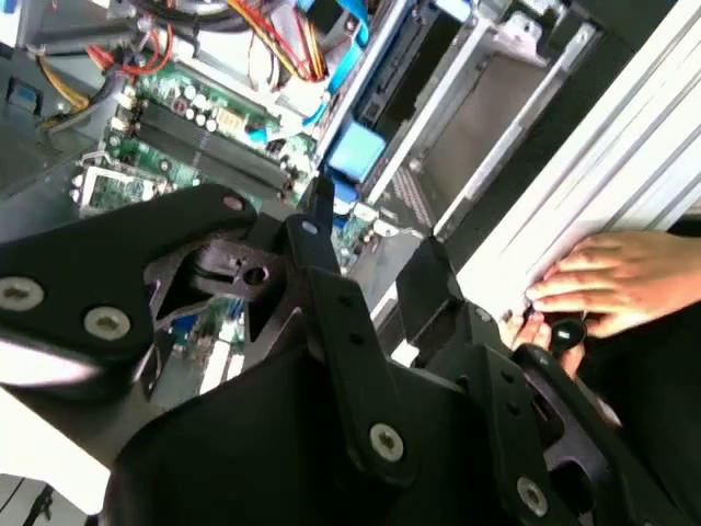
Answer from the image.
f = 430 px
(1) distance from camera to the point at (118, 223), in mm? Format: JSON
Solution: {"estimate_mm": 83}
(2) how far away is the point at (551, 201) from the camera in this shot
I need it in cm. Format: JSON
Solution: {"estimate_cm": 42.4}
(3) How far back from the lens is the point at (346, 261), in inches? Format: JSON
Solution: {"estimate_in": 16.8}
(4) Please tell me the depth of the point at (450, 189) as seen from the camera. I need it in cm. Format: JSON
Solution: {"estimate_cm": 31.0}
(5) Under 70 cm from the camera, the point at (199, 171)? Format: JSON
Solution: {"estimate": true}
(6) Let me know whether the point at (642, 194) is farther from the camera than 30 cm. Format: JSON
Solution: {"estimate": true}
